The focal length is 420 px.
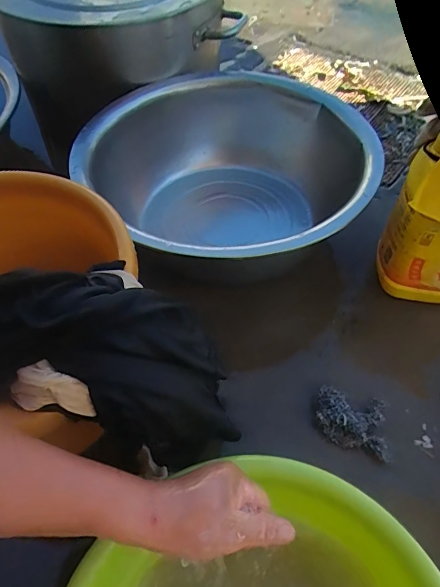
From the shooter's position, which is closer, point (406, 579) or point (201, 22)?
point (406, 579)

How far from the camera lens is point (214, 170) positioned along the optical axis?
0.931 metres

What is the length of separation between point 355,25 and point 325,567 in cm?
164.2

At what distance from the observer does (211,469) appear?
34.6cm

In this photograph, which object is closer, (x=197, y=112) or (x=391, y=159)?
(x=197, y=112)

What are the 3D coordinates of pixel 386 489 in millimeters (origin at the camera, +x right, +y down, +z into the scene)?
(224, 263, 566)

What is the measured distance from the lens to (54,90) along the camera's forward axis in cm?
93.7

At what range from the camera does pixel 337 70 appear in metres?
1.272

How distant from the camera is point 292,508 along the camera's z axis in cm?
43.7

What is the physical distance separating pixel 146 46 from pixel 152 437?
801 millimetres

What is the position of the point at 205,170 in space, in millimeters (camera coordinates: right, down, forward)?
(-32, -271, 932)

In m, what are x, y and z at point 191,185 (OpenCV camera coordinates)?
(-0.063, -0.238, 0.929)

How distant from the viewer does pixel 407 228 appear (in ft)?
2.078

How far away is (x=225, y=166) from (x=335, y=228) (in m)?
0.402

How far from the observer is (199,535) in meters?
0.317

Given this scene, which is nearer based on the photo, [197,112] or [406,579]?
[406,579]

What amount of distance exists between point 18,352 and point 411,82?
4.371 feet

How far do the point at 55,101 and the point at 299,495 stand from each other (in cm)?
95.6

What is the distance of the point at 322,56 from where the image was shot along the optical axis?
4.365 feet

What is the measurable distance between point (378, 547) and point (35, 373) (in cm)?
35.5

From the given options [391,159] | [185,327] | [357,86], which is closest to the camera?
[185,327]

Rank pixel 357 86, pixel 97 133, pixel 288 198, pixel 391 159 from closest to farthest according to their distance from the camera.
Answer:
1. pixel 97 133
2. pixel 288 198
3. pixel 391 159
4. pixel 357 86

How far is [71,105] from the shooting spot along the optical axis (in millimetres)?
985
